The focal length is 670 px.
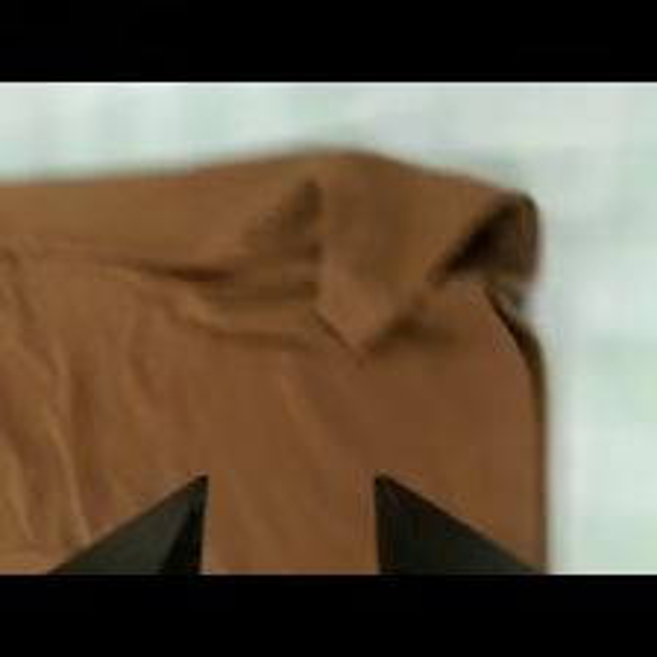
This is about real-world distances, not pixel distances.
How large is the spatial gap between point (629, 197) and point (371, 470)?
0.540 feet

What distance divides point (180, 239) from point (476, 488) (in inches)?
8.40

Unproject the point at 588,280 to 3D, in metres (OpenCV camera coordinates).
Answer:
(0.122, -0.034, 0.272)

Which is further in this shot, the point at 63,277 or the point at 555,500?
the point at 63,277

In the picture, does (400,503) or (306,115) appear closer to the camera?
(400,503)

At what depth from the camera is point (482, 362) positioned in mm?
299

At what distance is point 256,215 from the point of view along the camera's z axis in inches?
13.85

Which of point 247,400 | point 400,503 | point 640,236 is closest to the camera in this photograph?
point 400,503

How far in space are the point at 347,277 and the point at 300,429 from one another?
8.5cm

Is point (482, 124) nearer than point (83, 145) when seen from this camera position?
Yes

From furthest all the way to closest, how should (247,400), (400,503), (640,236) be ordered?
(247,400) → (640,236) → (400,503)

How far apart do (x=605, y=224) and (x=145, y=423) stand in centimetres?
27.9

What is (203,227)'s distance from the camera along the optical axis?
37.9 centimetres

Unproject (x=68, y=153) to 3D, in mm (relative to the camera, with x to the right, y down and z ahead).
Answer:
(-146, -143, 455)

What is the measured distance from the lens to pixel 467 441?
1.004 feet

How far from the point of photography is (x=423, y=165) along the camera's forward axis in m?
0.307

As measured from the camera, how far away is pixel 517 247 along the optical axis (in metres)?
0.287

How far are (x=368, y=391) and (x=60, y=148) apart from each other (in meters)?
0.283

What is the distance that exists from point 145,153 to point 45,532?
0.259 m

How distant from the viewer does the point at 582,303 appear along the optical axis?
0.900 feet

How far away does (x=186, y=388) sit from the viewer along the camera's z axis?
40.0 centimetres

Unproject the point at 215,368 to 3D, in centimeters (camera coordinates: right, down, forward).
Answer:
(-4.0, 0.2, 38.6)

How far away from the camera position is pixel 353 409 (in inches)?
13.25
